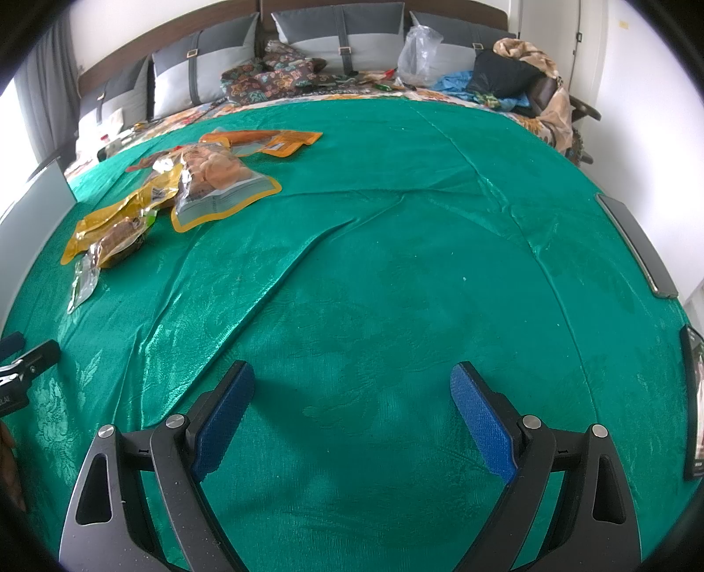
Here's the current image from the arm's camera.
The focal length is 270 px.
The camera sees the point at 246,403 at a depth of 103 mm.
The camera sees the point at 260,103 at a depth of 709 mm.
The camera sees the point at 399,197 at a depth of 201 mm.
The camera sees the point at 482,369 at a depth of 117 mm.
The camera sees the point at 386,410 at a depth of 109 mm.
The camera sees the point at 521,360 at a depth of 118 mm.
